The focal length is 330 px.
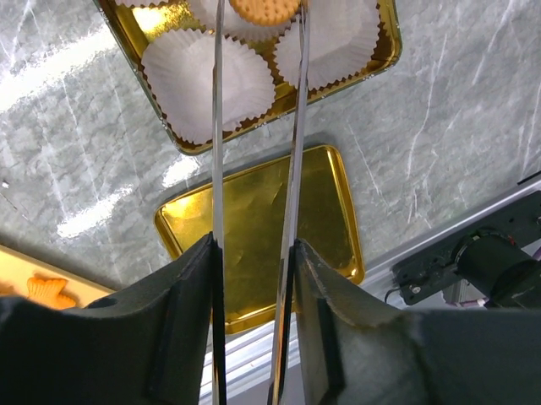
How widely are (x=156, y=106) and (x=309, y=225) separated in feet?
0.61

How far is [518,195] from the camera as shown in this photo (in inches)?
15.00

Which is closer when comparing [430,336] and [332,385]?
[430,336]

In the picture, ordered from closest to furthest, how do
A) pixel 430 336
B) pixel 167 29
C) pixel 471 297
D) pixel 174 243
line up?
pixel 430 336 < pixel 167 29 < pixel 174 243 < pixel 471 297

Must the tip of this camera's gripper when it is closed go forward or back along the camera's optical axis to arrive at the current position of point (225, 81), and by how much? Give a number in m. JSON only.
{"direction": "forward", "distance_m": 0.100}

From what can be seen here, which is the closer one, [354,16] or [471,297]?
[354,16]

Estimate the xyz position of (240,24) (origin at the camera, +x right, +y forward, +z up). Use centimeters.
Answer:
(-2.0, 22.7, 12.5)

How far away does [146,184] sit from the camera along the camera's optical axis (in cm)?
28.3

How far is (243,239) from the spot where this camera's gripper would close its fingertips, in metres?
0.18

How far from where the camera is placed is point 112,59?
0.24 metres

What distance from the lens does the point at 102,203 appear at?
28.2cm

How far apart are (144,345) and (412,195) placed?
338 mm

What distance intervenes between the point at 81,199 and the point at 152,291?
0.766 feet

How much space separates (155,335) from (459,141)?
0.35 m

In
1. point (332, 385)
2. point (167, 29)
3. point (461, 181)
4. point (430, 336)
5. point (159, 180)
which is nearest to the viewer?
point (430, 336)

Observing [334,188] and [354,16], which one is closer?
[354,16]

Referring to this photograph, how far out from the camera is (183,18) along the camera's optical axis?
8.63 inches

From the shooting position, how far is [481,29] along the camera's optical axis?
0.938 ft

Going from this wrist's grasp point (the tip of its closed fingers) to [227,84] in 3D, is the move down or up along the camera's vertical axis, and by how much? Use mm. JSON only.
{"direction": "up", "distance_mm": 109}

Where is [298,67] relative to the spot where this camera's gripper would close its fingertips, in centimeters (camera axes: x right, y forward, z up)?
(2.8, 9.6, 12.0)

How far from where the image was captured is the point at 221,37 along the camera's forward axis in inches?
8.72

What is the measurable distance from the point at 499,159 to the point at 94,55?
1.299 ft

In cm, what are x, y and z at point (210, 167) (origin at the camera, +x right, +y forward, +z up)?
(-5.1, 28.8, 3.2)

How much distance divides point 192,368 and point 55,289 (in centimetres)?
26.0

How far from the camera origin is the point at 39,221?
27.7 centimetres

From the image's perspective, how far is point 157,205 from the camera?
29.3 cm

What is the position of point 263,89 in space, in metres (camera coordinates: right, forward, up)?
(-0.005, 0.247, 0.087)
